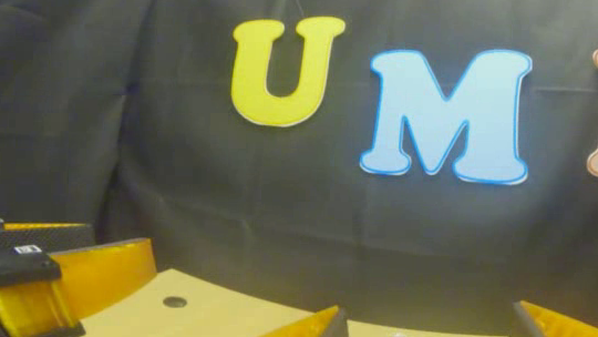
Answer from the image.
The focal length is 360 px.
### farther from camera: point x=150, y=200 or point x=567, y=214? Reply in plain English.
The farther one is point x=150, y=200.

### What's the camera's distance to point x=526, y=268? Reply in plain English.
That's 0.611m.

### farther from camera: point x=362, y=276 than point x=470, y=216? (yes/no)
Yes

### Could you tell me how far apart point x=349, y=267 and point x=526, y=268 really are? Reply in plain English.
0.402m or so.

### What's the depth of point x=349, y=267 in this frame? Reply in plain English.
The camera is 0.801m from point x=349, y=267.

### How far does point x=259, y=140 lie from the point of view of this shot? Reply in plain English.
I'd say 0.915m.

